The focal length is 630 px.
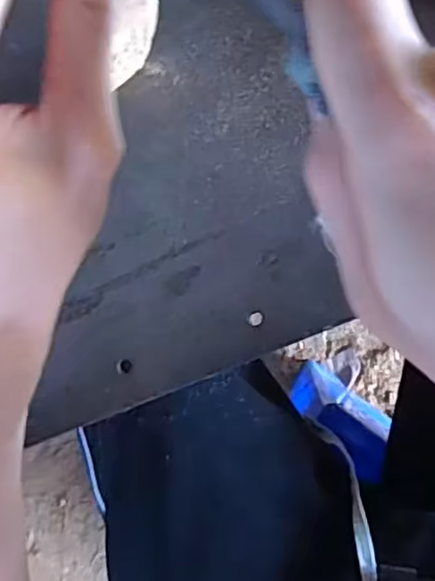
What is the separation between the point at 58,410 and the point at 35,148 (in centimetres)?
18.0

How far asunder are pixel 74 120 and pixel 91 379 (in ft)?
0.577

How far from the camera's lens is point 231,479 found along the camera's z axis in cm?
45.1

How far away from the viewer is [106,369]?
0.326 metres

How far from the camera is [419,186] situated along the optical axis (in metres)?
0.123

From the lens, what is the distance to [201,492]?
1.446ft

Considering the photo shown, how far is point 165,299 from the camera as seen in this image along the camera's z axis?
326mm

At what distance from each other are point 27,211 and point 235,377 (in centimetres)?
32.5

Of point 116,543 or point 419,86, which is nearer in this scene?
point 419,86

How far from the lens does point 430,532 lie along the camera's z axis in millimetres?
413

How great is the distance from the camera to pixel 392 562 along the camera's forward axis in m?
0.415

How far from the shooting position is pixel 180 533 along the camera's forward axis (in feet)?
1.422

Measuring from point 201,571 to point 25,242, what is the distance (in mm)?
317

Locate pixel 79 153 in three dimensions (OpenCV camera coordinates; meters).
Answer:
(-0.039, -0.039, 0.179)

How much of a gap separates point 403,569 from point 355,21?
14.81 inches

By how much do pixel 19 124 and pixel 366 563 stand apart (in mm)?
365

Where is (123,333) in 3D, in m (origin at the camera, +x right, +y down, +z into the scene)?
(-0.048, 0.021, 0.331)

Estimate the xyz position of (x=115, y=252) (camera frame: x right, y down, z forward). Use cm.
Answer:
(-5.3, -2.1, 33.3)

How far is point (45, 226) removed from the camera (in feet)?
0.601
